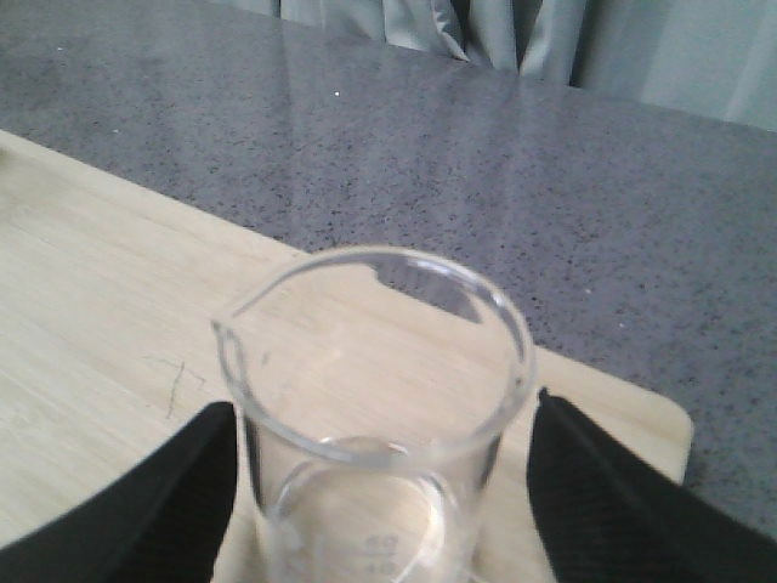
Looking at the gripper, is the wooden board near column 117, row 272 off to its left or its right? left
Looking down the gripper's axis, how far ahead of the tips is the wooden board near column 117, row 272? 92mm
